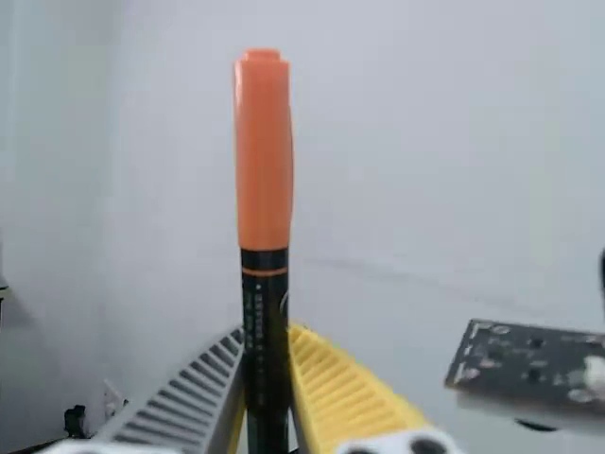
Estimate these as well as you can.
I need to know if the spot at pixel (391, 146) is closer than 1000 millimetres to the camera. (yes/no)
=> yes
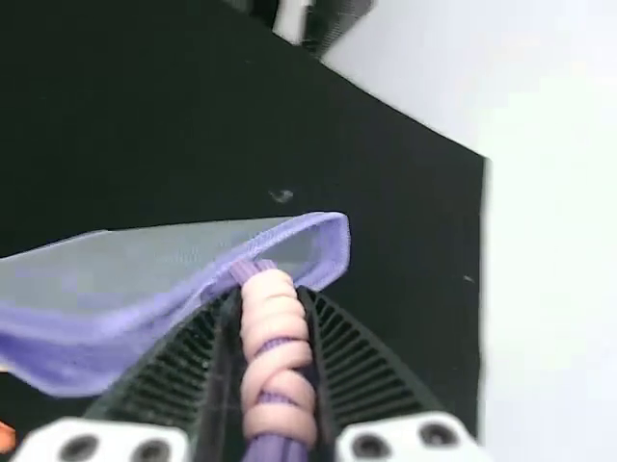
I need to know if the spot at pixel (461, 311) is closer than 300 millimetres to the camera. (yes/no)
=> no
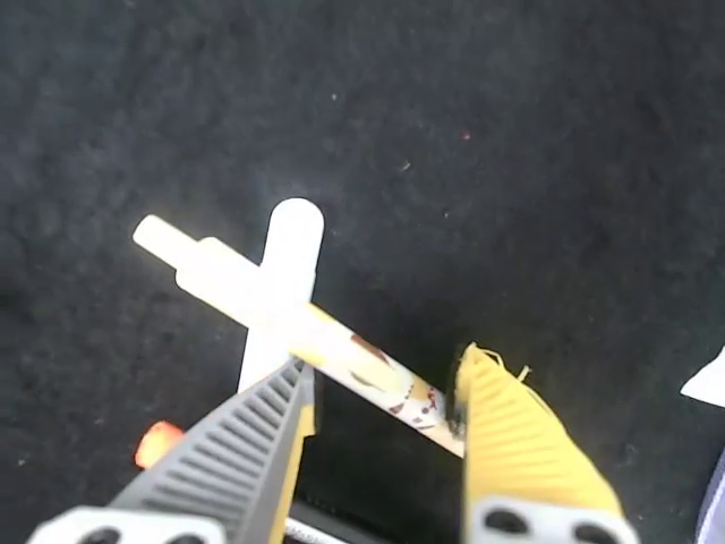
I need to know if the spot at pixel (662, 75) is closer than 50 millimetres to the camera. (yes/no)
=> no
